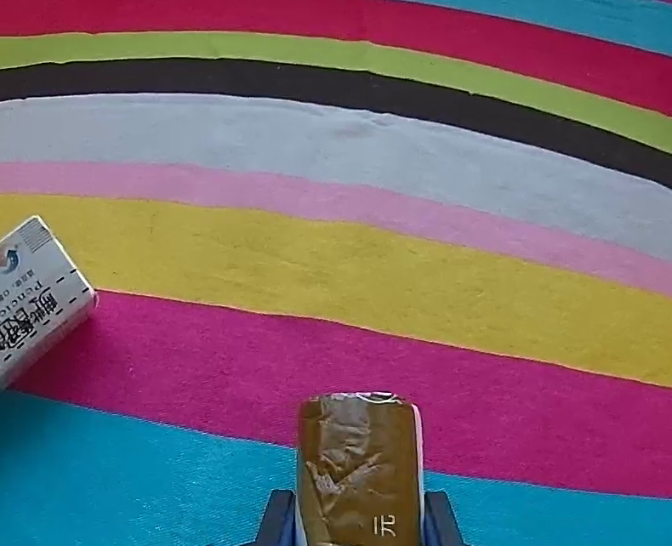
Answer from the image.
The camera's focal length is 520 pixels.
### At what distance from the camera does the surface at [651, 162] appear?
25.5 centimeters

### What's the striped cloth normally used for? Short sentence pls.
It's normally used to cover a surface such as a table or bed.

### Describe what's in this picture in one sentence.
A gripper is around a shiny brown wrapped item over a cloth with colourful curved stripes, with a white printed box partly in view on the left.

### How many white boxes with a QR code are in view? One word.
One

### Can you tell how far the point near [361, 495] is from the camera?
10.0 centimeters

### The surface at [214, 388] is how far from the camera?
14.8 centimeters

